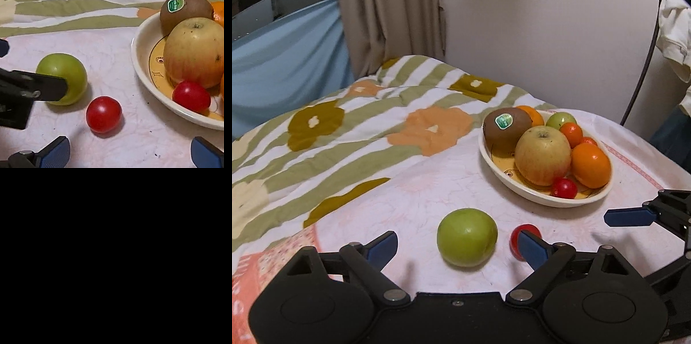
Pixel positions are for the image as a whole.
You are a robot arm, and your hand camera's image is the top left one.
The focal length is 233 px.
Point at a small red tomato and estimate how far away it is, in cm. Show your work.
Pixel: (104, 113)
Edge pixels: (104, 95), (104, 135)
Size in pixels = 135 − 95 = 40 px
Physical size ≈ 3.6 cm
Distance from the camera = focal length × physical size ÷ size in pixels = 233 × 3.6 ÷ 40 = 21.0 cm
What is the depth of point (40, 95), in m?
0.14
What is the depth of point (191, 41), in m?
0.20
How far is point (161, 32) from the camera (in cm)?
29.0
